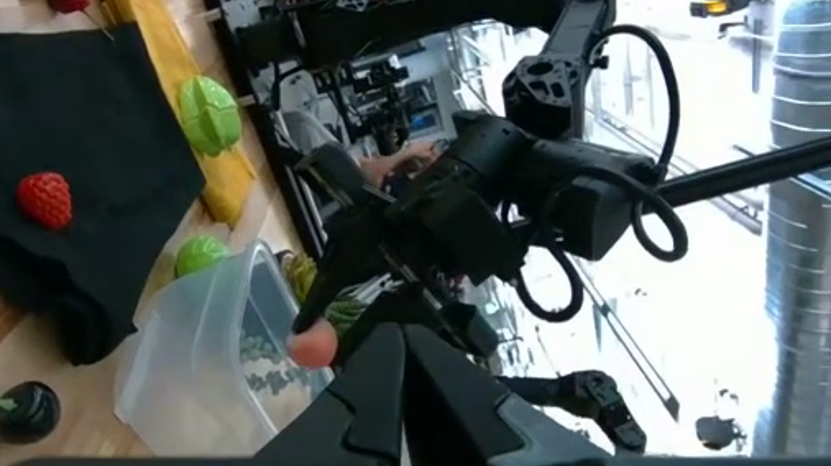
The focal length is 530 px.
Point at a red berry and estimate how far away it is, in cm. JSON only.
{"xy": [41, 191], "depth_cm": 25.7}
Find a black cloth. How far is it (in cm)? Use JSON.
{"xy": [41, 104], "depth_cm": 29.1}
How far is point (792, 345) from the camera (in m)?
2.308
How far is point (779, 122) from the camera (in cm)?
198.4
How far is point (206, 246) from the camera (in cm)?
39.8
